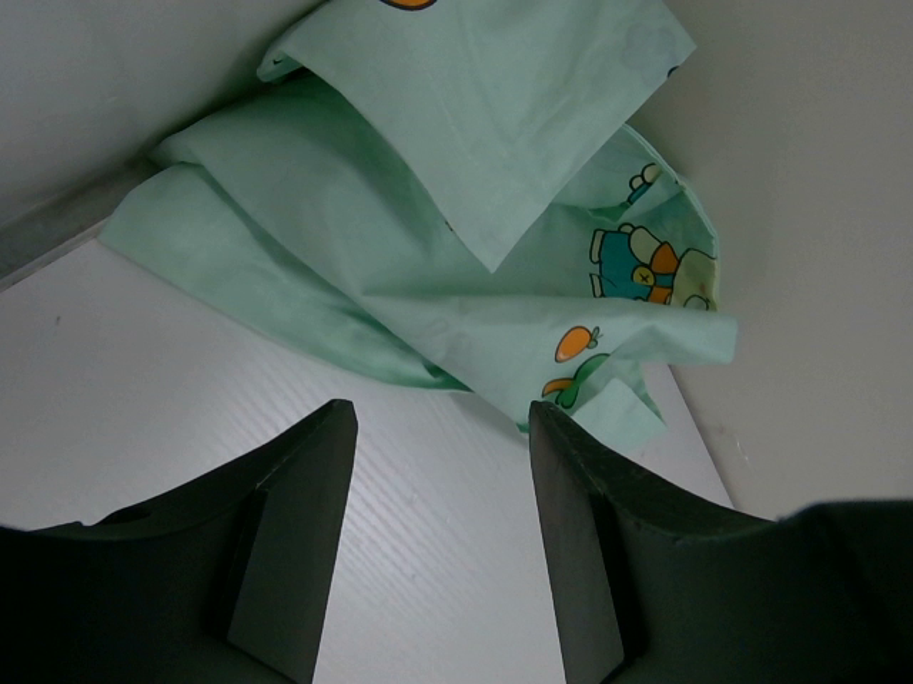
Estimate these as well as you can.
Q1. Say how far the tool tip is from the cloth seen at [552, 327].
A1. Estimated at 0.106 metres.

